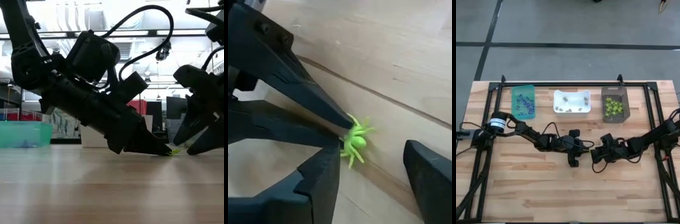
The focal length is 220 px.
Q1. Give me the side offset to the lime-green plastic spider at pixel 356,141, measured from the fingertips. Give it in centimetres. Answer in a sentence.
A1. Seen from the wrist camera, the lime-green plastic spider at pixel 356,141 is offset from the fingertips by 1.2 cm left.

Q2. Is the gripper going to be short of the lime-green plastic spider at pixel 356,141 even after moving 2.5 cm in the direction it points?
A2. No.

